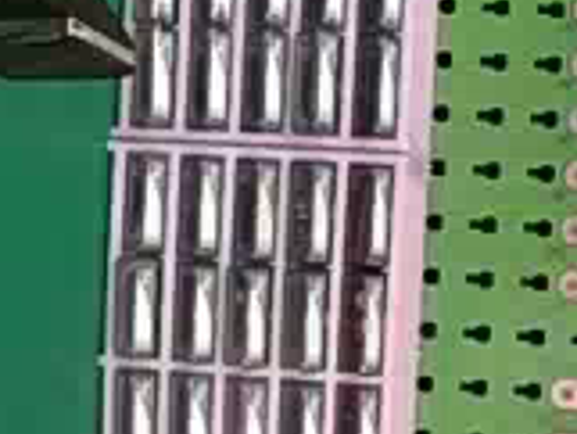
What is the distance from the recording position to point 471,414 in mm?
683

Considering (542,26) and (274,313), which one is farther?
(542,26)

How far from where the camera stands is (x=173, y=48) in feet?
2.01

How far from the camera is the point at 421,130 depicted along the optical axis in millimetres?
639

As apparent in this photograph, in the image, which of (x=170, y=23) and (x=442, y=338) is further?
(x=442, y=338)

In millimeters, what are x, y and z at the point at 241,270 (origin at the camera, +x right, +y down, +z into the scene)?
(-31, 40, 588)

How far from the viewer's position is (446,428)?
688 millimetres

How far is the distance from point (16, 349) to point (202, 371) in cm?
12.3

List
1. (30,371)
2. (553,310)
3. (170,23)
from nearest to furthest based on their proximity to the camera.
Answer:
(30,371)
(170,23)
(553,310)

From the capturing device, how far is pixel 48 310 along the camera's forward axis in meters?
0.57

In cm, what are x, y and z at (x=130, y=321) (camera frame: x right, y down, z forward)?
(-11.2, 7.8, 60.9)

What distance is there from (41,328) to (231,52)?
0.23 metres

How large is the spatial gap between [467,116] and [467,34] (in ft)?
0.25

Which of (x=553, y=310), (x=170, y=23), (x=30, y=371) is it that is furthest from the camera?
(x=553, y=310)

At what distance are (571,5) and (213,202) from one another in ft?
1.20

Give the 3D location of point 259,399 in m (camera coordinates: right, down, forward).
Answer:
(-0.019, 0.135, 0.583)

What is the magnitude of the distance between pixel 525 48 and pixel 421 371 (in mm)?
310

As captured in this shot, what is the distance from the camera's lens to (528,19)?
686 millimetres

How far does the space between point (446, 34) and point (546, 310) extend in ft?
0.88

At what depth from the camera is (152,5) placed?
24.00 inches

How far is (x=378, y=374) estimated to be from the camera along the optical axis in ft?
1.83

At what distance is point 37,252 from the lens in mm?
564

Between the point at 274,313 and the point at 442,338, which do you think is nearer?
the point at 274,313
